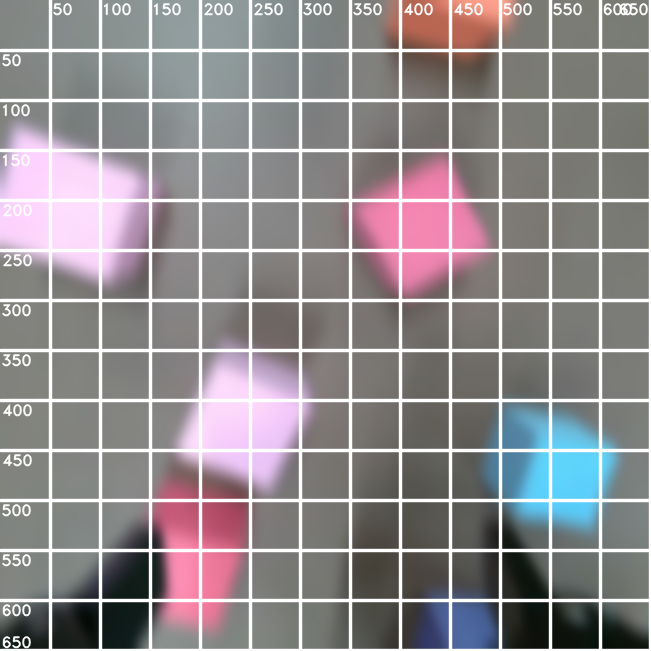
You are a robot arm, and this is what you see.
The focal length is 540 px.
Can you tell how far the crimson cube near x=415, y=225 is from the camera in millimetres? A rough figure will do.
301 millimetres
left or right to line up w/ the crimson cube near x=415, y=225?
right
